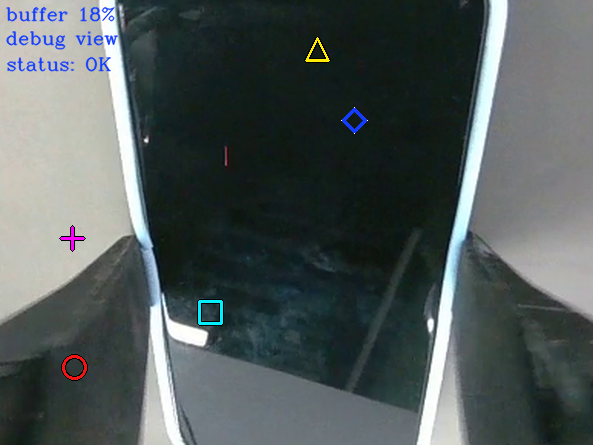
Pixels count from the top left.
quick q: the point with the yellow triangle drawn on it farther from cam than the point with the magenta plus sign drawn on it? no
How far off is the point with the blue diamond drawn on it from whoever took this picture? approx. 12.1 centimeters
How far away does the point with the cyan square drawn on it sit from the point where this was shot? approx. 15.0 centimeters
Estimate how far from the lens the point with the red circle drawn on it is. approx. 8.6 centimeters
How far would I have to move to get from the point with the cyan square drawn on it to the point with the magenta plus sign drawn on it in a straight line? approx. 4.0 centimeters
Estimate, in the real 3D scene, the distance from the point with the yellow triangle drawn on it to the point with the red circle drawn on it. approx. 7.0 centimeters
